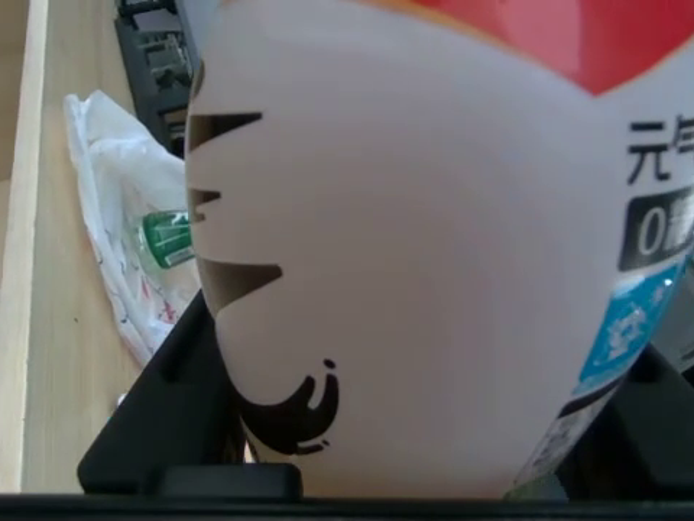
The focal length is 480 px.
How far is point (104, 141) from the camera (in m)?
0.45
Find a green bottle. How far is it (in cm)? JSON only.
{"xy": [164, 226], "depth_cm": 54.4}
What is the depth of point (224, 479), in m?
0.07
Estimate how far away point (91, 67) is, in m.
0.63
